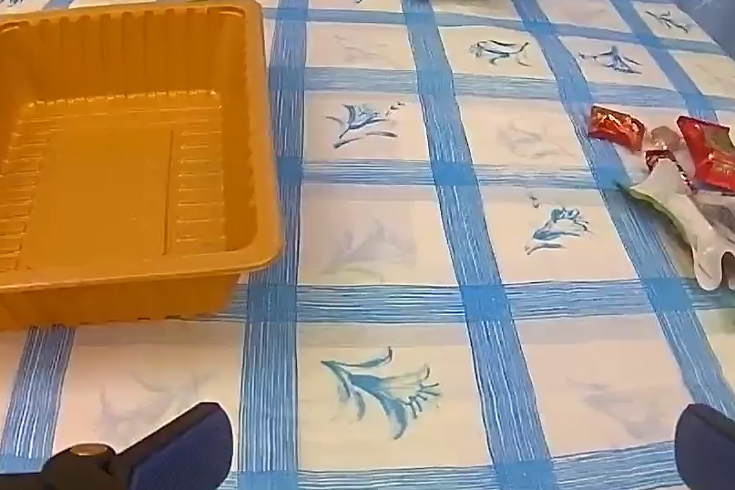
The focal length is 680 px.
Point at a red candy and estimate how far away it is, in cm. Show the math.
Pixel: (611, 127)
Opposite edges: (589, 119), (644, 137)
Size in pixels = sqrt((644 - 589)^2 + (137 - 119)^2) = 58 px
True size ≈ 4.6 cm
Distance from the camera = focal length * true size / size in pixels = 680 * 4.6 / 58 = 53.9 cm
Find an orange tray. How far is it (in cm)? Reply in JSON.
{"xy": [90, 171], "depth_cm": 40.2}
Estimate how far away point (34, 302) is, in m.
0.28
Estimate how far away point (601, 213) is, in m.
0.46
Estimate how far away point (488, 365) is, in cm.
35.1
